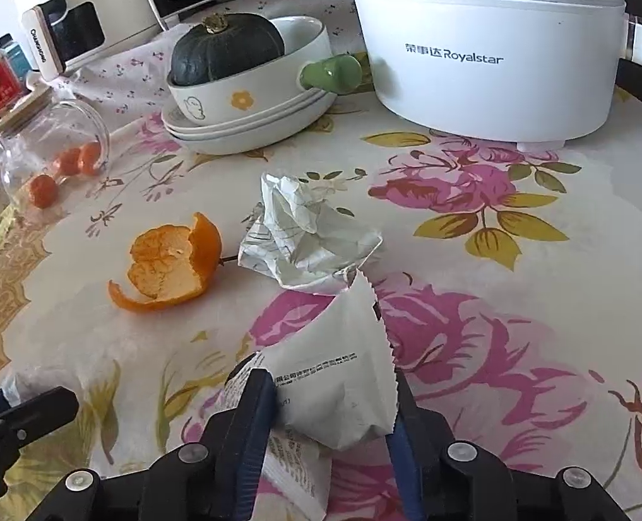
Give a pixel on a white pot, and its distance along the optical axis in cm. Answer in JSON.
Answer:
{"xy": [490, 46], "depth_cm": 19.0}

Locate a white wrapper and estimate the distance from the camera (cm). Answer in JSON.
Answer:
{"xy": [344, 380], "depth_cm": 10.8}

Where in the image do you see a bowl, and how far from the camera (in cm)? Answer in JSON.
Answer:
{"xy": [256, 90], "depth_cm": 27.1}

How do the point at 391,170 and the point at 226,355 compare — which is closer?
the point at 226,355

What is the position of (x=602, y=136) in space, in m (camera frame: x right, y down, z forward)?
(0.225, -0.104, 0.241)

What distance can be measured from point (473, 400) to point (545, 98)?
7.60 inches

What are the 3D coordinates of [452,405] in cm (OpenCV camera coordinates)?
(5.4, 5.9, 14.5)

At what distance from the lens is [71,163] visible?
396mm

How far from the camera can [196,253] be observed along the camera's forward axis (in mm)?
197

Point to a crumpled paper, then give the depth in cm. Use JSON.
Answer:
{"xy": [307, 241], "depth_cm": 17.1}

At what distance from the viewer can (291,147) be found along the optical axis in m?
0.307

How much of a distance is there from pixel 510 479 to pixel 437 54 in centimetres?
23.3

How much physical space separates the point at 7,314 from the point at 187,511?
33.0cm

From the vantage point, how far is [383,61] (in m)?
0.256

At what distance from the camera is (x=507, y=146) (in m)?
0.253

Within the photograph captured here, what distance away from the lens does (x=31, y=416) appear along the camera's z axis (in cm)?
13.1

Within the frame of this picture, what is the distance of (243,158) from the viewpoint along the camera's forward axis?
1.035 ft

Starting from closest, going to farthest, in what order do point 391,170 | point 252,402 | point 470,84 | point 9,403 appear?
1. point 252,402
2. point 9,403
3. point 470,84
4. point 391,170

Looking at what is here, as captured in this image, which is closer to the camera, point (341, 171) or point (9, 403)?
point (9, 403)

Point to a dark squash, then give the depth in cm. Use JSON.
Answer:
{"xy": [228, 49], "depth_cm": 27.1}

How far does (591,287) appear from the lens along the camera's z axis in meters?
0.163

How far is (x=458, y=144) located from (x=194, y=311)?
0.214 m
